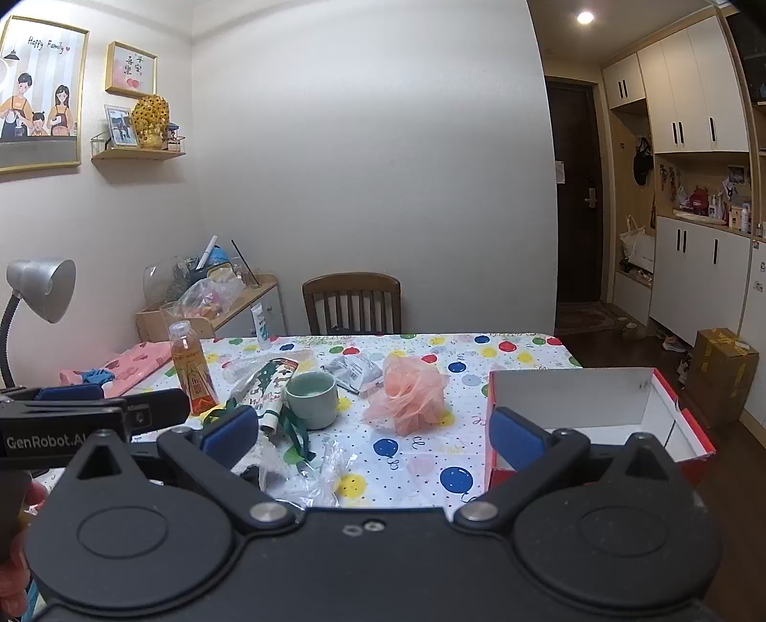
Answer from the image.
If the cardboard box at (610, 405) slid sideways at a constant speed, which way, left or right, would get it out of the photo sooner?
right
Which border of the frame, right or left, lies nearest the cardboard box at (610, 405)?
right
